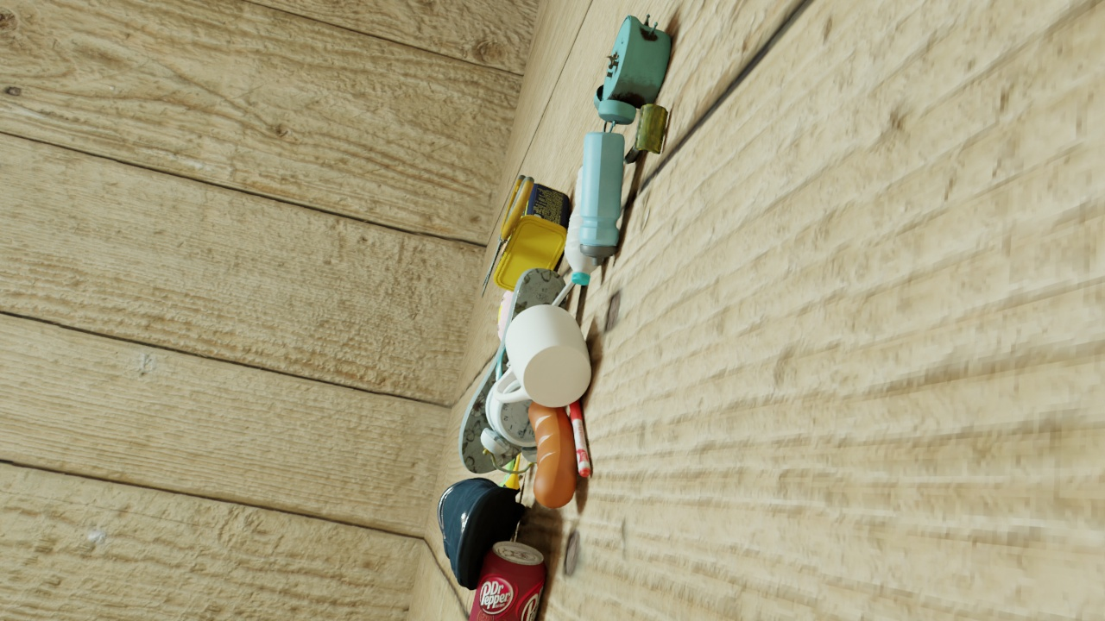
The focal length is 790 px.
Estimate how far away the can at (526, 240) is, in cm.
117.0
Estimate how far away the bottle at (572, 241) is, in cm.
84.5
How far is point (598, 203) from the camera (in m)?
0.76
